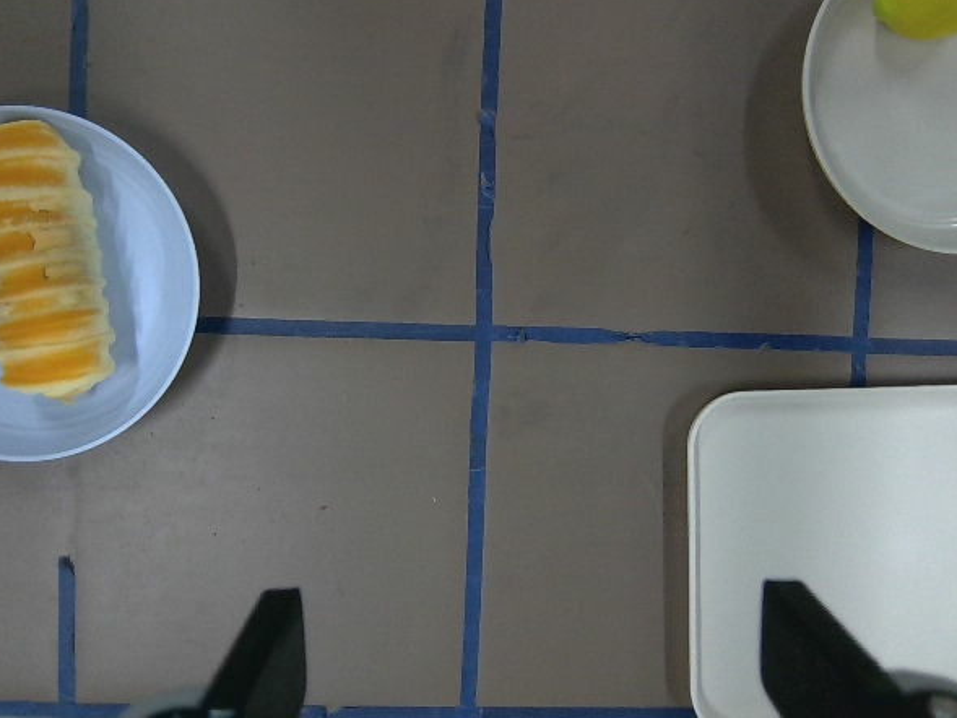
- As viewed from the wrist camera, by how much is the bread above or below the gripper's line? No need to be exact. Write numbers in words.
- ten centimetres up
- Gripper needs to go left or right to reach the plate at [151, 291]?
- left
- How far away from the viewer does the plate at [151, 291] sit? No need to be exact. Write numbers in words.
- forty-five centimetres
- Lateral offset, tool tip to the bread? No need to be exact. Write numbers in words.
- twenty-five centimetres to the left
